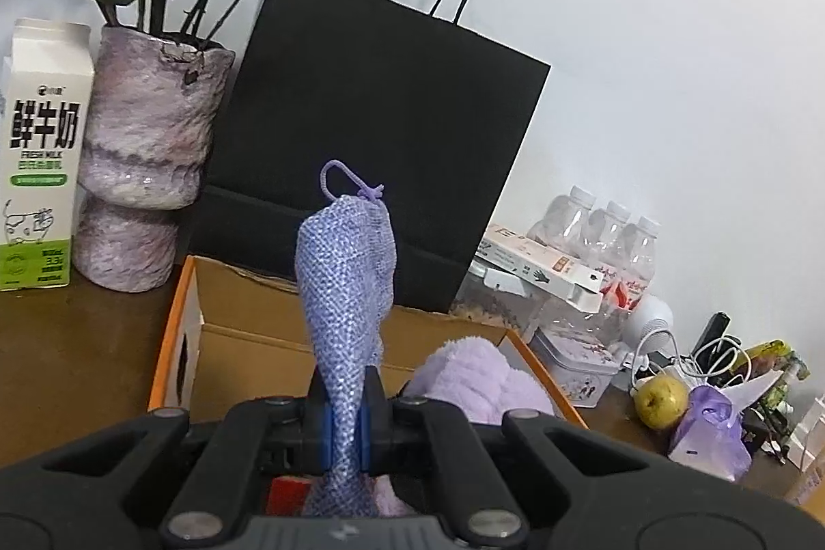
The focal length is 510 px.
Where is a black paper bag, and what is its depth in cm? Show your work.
Position in the image: (375, 136)
Endpoints: (223, 101), (496, 203)
Apparent size = √((496 - 223)² + (203 - 101)²) = 291 px
Real size ≈ 25.4 cm
Distance = focal length · real size / apparent size = 510 · 25.4 / 291 = 44.5 cm
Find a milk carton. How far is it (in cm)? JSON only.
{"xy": [37, 164], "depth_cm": 35.6}
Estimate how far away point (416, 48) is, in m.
0.40
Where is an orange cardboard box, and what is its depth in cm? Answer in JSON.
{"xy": [174, 341], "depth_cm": 31.2}
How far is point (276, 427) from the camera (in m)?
0.10
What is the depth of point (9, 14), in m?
0.43
